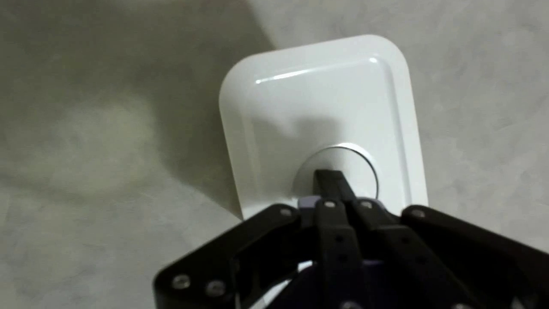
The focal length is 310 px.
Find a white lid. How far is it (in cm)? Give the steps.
Position in the image: (312, 98)
Endpoints: (228, 149), (416, 119)
Span in the image = sqrt((416 - 228)**2 + (149 - 119)**2) = 190 px
Real span ~ 10.3 cm
Distance = focal length * real span / span in the image = 310 * 10.3 / 190 = 16.8 cm
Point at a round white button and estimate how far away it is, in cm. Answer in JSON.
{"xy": [351, 161], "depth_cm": 17.1}
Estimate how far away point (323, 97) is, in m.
0.162
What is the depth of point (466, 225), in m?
0.114
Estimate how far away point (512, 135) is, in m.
0.383
